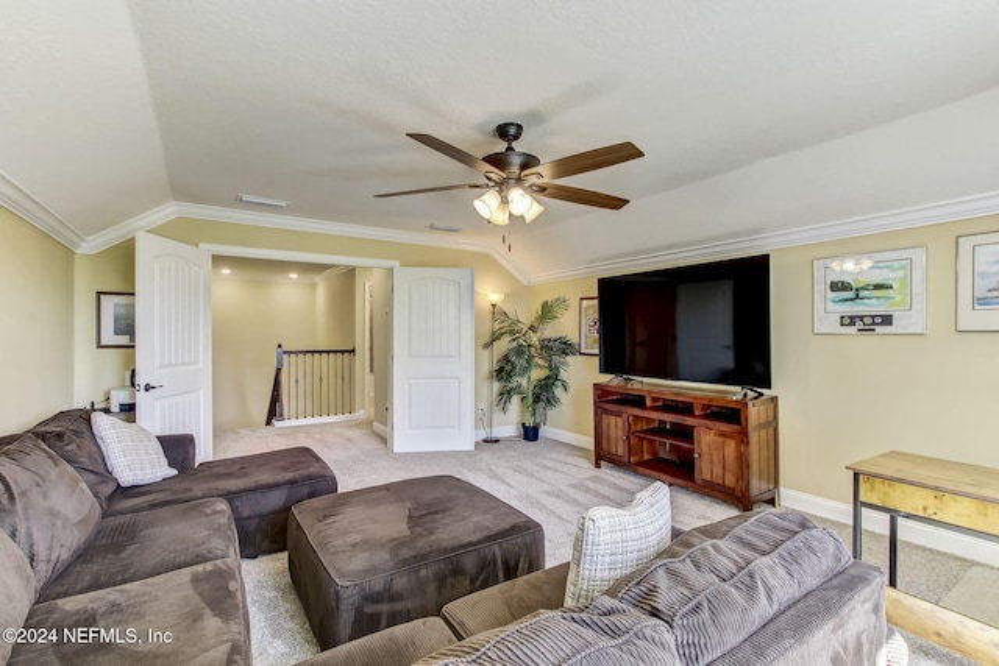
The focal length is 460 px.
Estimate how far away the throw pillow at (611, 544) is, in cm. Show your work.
Edges: (666, 484), (564, 606)
True span ≈ 38.5 cm
Apparent span = √((666 − 564)² + (606 − 484)²) = 159 px
Depth = focal length × true span / apparent span = 460 × 38.5 / 159 = 111.4 cm
